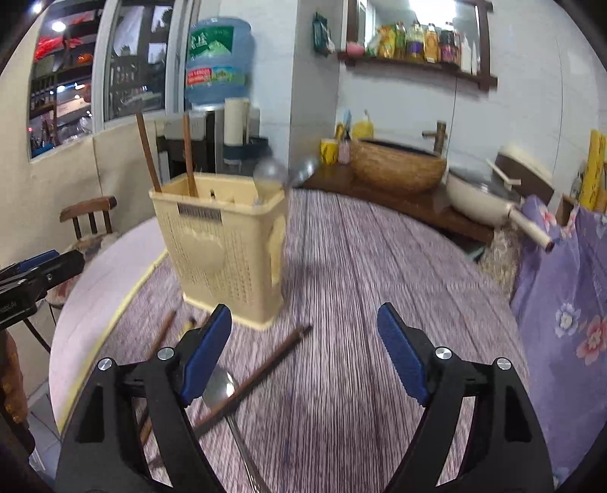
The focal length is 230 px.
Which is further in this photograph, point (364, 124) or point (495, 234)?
point (364, 124)

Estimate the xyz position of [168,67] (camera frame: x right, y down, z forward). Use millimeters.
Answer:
(-614, -803, 686)

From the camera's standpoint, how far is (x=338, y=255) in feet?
1.30

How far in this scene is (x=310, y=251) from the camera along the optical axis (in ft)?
1.32

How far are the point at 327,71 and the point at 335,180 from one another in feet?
1.91

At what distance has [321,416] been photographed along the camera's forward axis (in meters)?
0.17

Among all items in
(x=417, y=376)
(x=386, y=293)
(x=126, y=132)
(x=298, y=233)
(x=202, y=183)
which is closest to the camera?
(x=417, y=376)

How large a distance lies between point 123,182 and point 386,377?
1.07 m

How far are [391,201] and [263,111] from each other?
2.048ft

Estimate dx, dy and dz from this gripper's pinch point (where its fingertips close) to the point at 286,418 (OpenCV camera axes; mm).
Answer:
(-17, 122, 40)

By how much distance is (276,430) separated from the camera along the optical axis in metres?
0.16

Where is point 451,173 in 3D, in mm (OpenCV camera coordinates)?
(466, -227, 608)

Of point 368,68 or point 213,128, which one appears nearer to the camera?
point 213,128

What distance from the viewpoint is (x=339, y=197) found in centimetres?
63.4

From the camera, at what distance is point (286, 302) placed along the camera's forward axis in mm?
301

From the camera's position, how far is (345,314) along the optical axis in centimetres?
28.6

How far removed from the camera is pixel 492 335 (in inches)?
9.42

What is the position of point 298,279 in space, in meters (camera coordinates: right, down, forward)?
(-0.008, 0.051, 0.339)

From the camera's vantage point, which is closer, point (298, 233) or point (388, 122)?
point (298, 233)

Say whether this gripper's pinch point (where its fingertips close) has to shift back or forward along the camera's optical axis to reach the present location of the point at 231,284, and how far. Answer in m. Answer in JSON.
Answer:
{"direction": "forward", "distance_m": 0.101}

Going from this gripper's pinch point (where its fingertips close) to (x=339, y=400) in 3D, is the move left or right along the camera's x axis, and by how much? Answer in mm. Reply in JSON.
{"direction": "right", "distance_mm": 33}

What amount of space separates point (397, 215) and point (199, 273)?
19.53 inches

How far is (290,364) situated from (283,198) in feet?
0.55

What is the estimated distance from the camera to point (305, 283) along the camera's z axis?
334 mm

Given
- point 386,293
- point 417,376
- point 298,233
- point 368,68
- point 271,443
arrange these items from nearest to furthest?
point 417,376 < point 271,443 < point 386,293 < point 298,233 < point 368,68

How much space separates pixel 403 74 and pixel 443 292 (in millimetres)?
1017

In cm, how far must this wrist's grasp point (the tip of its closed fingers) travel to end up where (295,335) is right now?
13.9
